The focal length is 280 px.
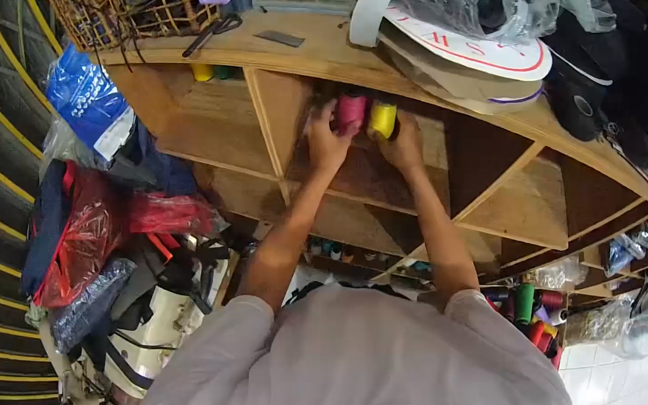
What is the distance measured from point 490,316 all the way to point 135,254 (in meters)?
0.723

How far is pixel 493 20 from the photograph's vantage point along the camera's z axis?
146 millimetres

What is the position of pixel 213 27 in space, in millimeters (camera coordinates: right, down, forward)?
(-133, -204, 260)

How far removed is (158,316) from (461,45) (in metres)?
0.768

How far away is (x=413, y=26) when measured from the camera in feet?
0.610

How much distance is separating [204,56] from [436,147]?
46.1 cm

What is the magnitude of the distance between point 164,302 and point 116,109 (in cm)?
50.8

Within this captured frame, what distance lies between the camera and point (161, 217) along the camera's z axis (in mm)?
629

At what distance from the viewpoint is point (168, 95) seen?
1.806 feet

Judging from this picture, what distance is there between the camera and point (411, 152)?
444mm

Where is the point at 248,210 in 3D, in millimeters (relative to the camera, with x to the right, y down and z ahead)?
(-236, 27, 849)

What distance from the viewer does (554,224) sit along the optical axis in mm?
467

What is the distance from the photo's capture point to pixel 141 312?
0.539 m

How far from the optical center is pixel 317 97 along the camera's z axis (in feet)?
1.887

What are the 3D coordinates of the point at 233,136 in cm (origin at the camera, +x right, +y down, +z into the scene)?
(-20.4, -14.7, 58.6)

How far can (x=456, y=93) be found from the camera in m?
0.187
